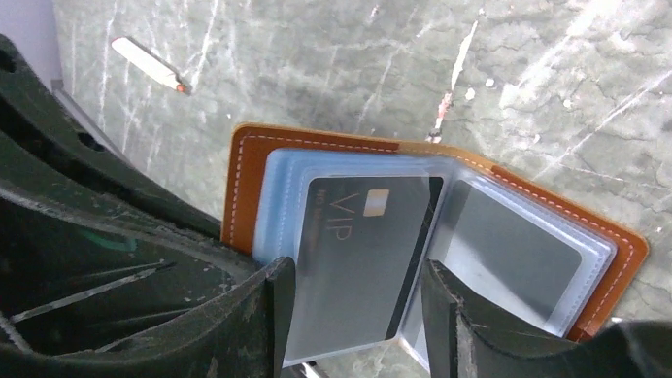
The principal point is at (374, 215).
What is the position of the black VIP credit card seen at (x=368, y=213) relative to the gripper's fingertip point, as x, y, z in centimetres with camera axes x right, y down, z forward?
=> (0.3, -2.0, 0.3)
